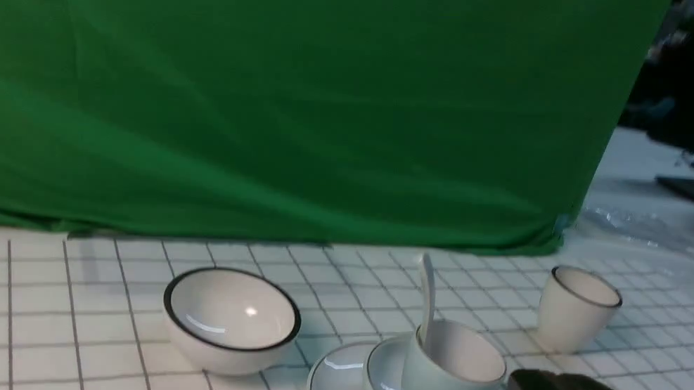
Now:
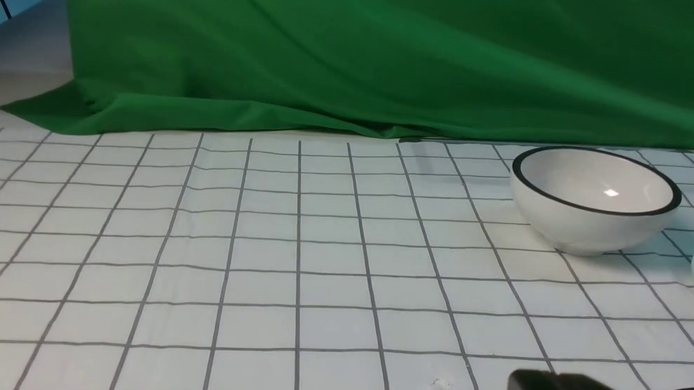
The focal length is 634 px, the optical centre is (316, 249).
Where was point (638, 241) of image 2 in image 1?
[268, 365]
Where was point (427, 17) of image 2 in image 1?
[94, 121]
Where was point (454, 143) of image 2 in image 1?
[124, 240]
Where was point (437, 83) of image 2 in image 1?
[106, 183]
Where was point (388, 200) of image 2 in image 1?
[45, 320]
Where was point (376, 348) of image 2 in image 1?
out of view
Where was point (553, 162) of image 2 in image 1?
[202, 284]
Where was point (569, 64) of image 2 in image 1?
[231, 171]
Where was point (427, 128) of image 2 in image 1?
[97, 223]
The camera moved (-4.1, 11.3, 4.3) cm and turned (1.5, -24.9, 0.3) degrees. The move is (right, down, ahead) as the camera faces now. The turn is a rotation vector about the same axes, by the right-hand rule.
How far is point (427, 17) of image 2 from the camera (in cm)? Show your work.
In image 1: (94, 121)
Lens distortion: small
With the camera's turn undone = (94, 121) rotated by (-1.5, 24.9, -0.3) degrees = (378, 145)
Parallax in y = 145 - 17 = 128 px
Pixels from centre = 145 - 249 = -104 px
Depth = (focal length · move down - pixels from centre · move ahead) / parallax = (634 · 11.3 - (-104) · 4.3) / 128 = (7164.2 - (-447.2)) / 128 = 7611.4 / 128 = 59.5 cm
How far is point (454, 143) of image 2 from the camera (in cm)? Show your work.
In image 1: (124, 240)
Lens distortion: small
With the camera's turn undone = (124, 240) rotated by (-1.5, 24.9, -0.3) degrees = (406, 257)
Parallax in y = 257 - 143 = 114 px
Pixels from centre = 257 - 249 = 8 px
Depth = (focal length · move down - pixels from centre · move ahead) / parallax = (634 · 11.3 - 8 · 4.3) / 114 = (7164.2 - 34.4) / 114 = 7129.8 / 114 = 62.5 cm
